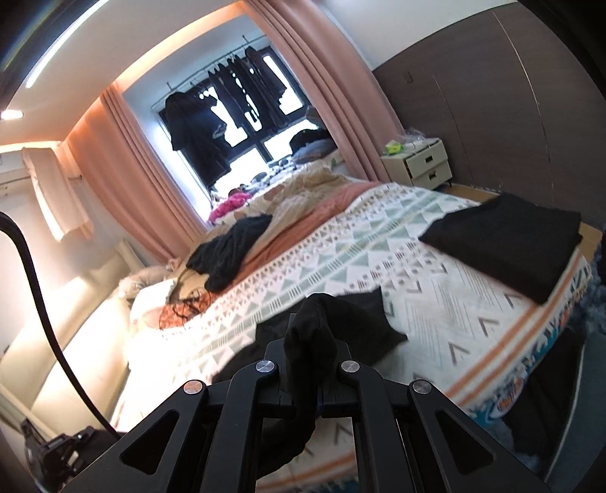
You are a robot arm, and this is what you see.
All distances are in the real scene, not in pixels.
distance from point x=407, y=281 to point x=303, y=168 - 154 centimetres.
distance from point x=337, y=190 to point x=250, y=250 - 59 centimetres.
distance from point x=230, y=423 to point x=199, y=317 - 112 centimetres.
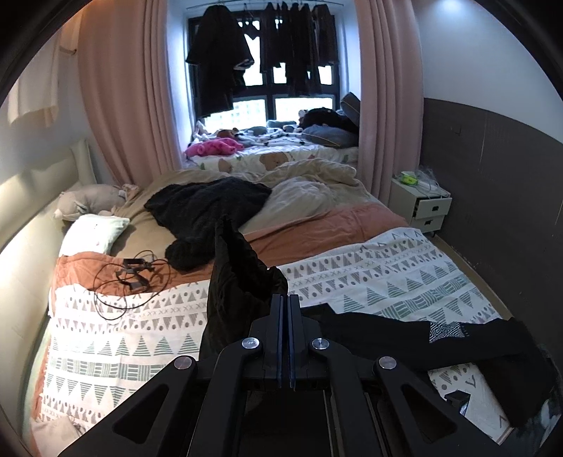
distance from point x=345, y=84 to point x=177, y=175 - 191 centimetres.
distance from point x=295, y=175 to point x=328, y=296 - 75 centimetres.
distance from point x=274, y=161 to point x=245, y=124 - 93 centimetres.
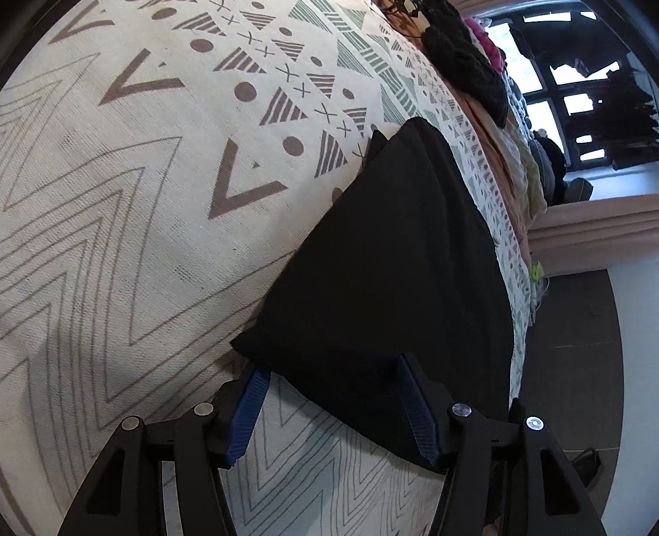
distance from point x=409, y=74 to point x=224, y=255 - 49 centimetres.
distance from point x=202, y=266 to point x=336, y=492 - 15 centimetres.
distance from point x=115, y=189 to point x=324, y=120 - 15 centimetres.
